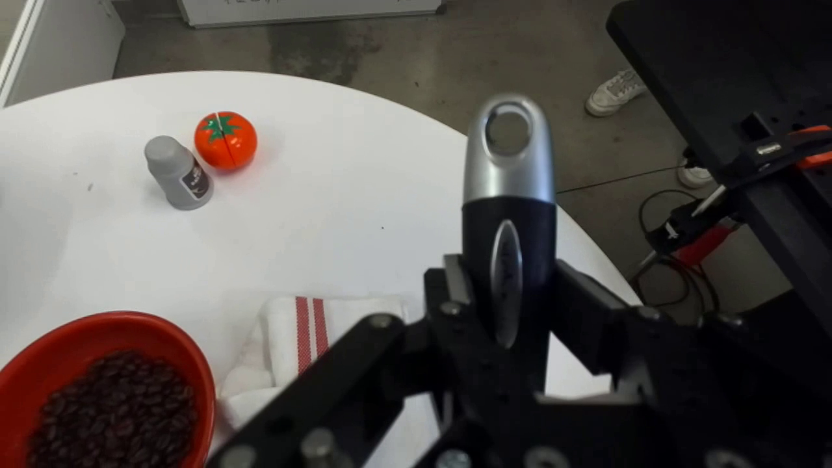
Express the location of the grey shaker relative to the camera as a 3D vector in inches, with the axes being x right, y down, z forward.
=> (-8.3, -2.2, 16.8)
